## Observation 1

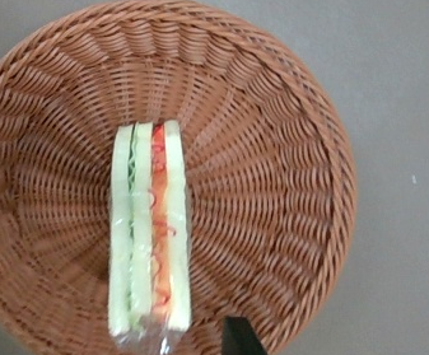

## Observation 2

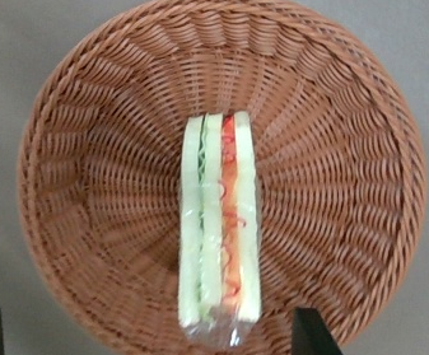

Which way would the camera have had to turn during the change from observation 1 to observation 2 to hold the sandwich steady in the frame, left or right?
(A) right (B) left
A

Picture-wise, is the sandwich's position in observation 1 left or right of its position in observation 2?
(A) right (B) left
B

